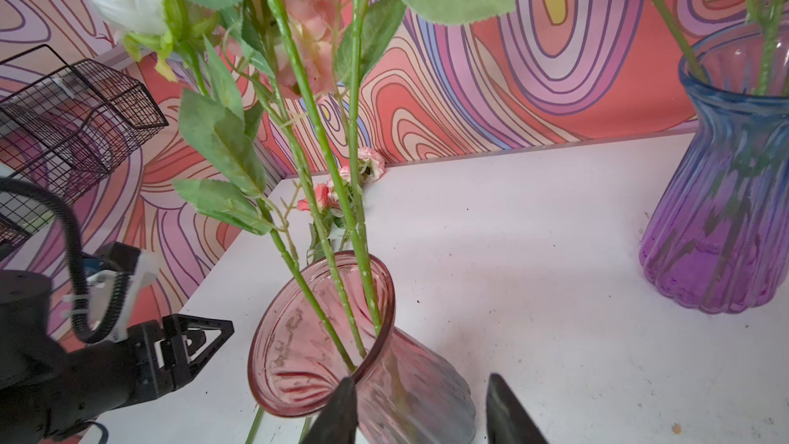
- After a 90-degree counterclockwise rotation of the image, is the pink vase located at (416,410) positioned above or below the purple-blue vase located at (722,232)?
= below
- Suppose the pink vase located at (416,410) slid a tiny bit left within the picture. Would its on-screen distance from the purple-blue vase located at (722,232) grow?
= yes
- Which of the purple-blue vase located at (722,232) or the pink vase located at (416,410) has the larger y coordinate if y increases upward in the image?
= the purple-blue vase
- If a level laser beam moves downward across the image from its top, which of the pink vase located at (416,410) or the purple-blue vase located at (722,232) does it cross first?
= the purple-blue vase
